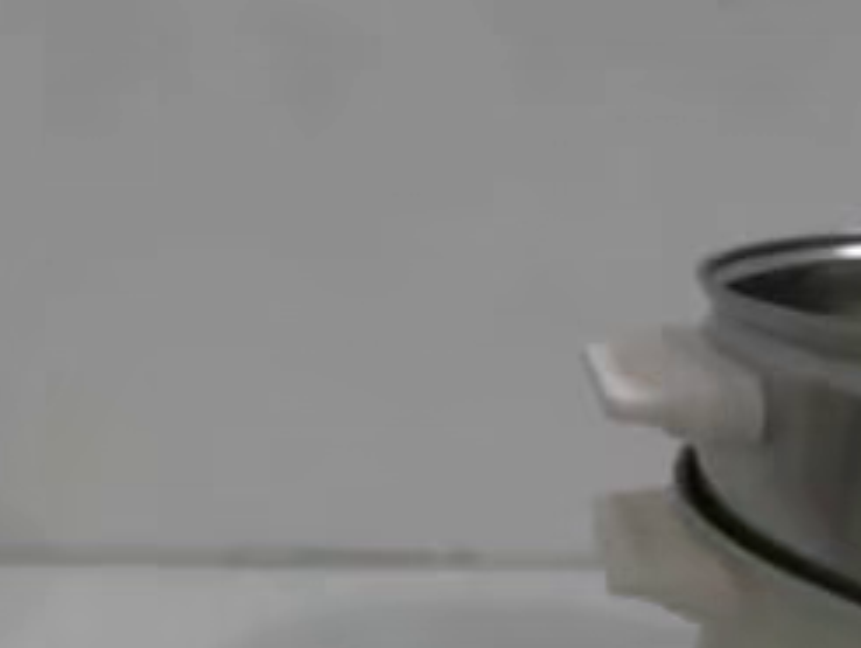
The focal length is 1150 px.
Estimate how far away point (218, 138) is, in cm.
65.3
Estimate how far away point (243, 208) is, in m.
0.664
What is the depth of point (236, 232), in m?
0.668
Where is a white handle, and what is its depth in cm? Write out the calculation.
Location: (670, 387)
Opposite edges: (596, 385), (761, 385)
Size in pixels = 761 − 596 = 165 px
Real size ≈ 4.7 cm
Distance from the camera = focal length × real size / size in pixels = 1150 × 4.7 / 165 = 32.8 cm
